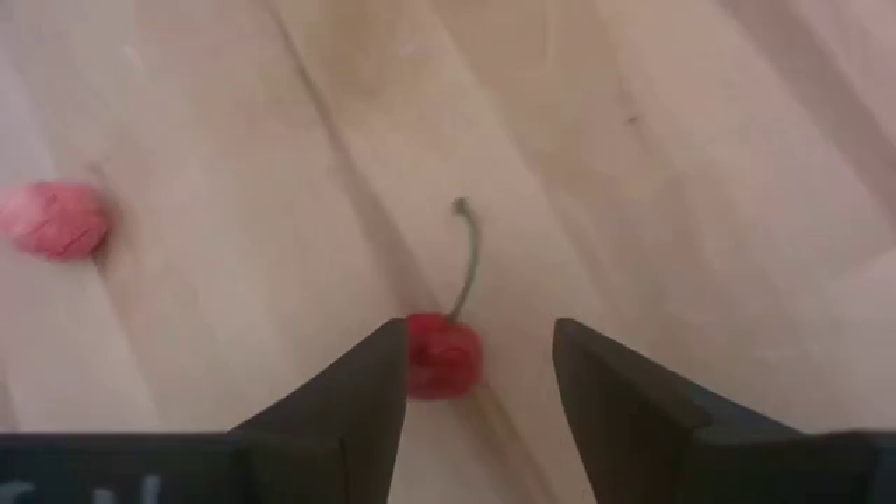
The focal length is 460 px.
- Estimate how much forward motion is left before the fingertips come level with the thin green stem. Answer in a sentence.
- I'd say 40 millimetres.
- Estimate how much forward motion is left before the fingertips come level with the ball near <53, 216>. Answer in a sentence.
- I'd say 41 millimetres.
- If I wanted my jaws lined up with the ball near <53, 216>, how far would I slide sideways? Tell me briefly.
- 134 millimetres to the left or so.
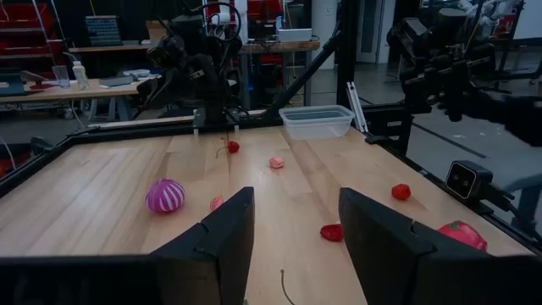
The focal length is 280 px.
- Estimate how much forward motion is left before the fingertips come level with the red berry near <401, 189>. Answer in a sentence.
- I'd say 276 millimetres.
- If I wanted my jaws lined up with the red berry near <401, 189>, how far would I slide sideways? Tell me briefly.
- 185 millimetres to the right or so.
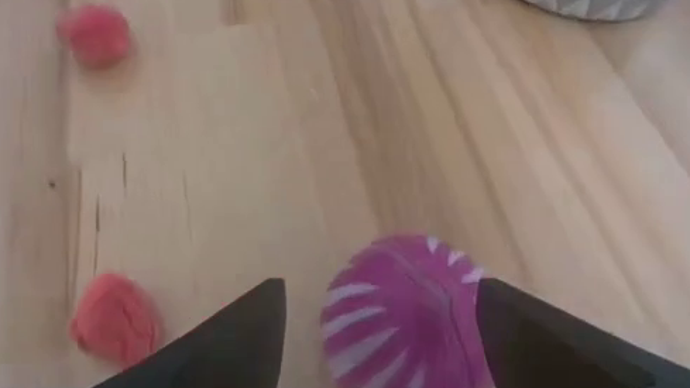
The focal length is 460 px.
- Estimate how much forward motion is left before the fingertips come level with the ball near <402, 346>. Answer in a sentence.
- I'd say 8 millimetres.
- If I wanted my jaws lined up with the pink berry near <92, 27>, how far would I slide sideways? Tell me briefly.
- 118 millimetres to the left or so.
